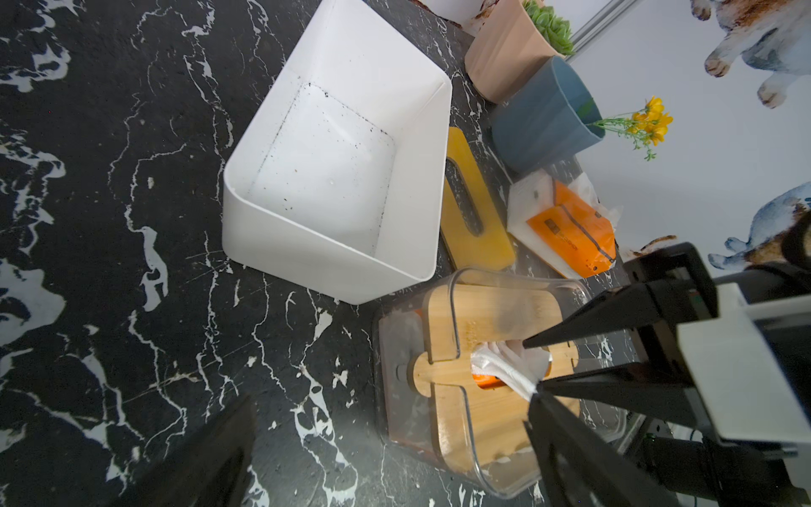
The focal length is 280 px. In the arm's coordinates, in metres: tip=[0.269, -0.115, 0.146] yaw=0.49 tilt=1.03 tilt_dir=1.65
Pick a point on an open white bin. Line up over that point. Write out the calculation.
Open white bin: pixel (334, 272)
Where the gripper would land: (289, 398)
Error right in the image ≈ 0.004 m
Error up in the image ≈ 0.071 m
Image right, in the arm's axes = (cos(yaw), sin(yaw)) = (cos(0.49), sin(0.49)) = (0.882, 0.471)
Image up, in the arm's axes = (-sin(yaw), cos(yaw)) = (-0.471, 0.882)
Move = error right · image right + error up · image up = 0.004 · (0.882, 0.471) + 0.071 · (-0.471, 0.882) = (-0.030, 0.065) m
New position = tip + move = (0.269, -0.115) + (-0.030, 0.065) = (0.239, -0.050) m
Length of the move = √((-0.030)² + 0.065²) = 0.072 m
Already lined up (within 0.02 m)? 0.072 ≥ 0.02, so no
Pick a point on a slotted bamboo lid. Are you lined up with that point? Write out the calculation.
Slotted bamboo lid: pixel (447, 316)
Where the gripper would land: (289, 398)
Error right in the image ≈ 0.073 m
Error up in the image ≈ 0.045 m
Image right, in the arm's axes = (cos(yaw), sin(yaw)) = (cos(0.49), sin(0.49)) = (0.882, 0.471)
Image up, in the arm's axes = (-sin(yaw), cos(yaw)) = (-0.471, 0.882)
Move = error right · image right + error up · image up = 0.073 · (0.882, 0.471) + 0.045 · (-0.471, 0.882) = (0.043, 0.074) m
New position = tip + move = (0.269, -0.115) + (0.043, 0.074) = (0.312, -0.041) m
Length of the move = √(0.043² + 0.074²) = 0.086 m
Lined up (within 0.02 m)? 0.086 ≥ 0.02, so no
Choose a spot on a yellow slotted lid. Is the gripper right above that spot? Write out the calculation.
Yellow slotted lid: pixel (474, 210)
Where the gripper would land: (289, 398)
Error right in the image ≈ 0.213 m
Error up in the image ≈ 0.210 m
Image right, in the arm's axes = (cos(yaw), sin(yaw)) = (cos(0.49), sin(0.49)) = (0.882, 0.471)
Image up, in the arm's axes = (-sin(yaw), cos(yaw)) = (-0.471, 0.882)
Move = error right · image right + error up · image up = 0.213 · (0.882, 0.471) + 0.210 · (-0.471, 0.882) = (0.089, 0.286) m
New position = tip + move = (0.269, -0.115) + (0.089, 0.286) = (0.358, 0.171) m
Length of the move = √(0.089² + 0.286²) = 0.300 m
Lined up (within 0.02 m)? 0.300 ≥ 0.02, so no
